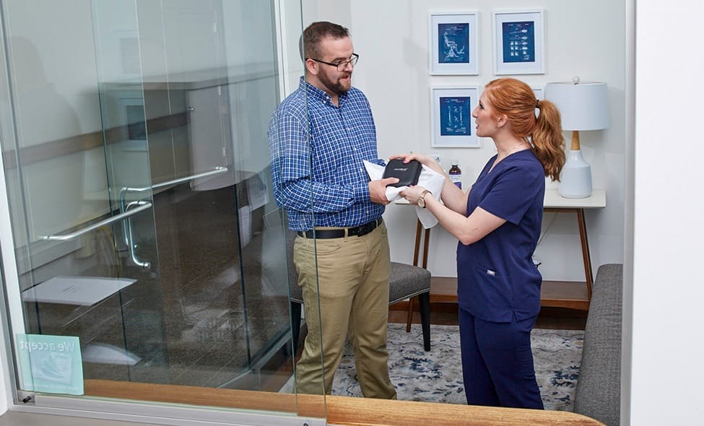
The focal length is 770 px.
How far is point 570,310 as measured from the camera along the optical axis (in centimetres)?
451

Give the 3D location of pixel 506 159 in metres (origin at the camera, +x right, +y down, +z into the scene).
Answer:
(0.49, -0.17, 2.47)

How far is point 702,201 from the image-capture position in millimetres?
1196

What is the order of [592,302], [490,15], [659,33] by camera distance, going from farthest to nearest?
[490,15] → [592,302] → [659,33]

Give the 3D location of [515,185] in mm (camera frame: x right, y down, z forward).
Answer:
(504, -84, 2391)

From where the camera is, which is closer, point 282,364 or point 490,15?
point 282,364

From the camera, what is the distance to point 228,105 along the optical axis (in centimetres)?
153

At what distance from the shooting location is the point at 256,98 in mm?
1488

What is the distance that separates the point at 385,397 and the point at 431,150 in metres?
1.88

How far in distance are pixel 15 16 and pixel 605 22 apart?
3479 mm

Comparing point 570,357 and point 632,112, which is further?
point 570,357

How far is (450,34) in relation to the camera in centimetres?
449

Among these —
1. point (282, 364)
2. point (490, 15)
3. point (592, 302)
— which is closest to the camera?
point (282, 364)

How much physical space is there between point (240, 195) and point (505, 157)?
1195 millimetres

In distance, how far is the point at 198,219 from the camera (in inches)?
63.1

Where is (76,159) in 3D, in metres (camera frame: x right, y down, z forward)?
(-0.58, -0.11, 1.63)

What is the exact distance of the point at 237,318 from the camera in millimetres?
1592

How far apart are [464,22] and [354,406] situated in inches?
130

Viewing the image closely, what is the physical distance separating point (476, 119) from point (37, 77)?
4.79ft

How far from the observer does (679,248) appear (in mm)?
1211

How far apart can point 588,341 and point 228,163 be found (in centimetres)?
185

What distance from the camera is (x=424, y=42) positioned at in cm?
456

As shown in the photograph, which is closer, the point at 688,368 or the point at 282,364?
the point at 688,368
